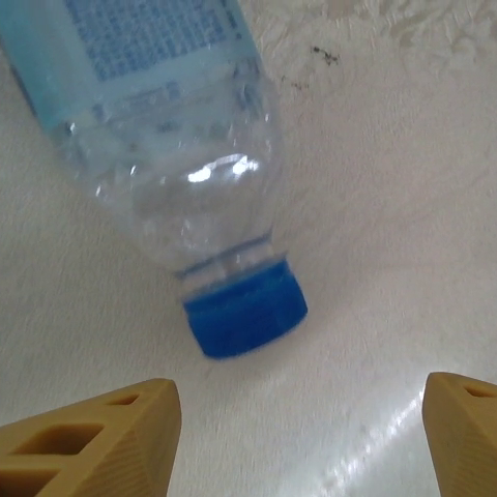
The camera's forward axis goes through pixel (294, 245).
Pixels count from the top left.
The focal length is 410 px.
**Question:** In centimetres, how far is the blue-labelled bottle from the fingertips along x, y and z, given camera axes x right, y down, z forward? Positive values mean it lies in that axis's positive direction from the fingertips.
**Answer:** [-3.2, -6.7, -0.8]

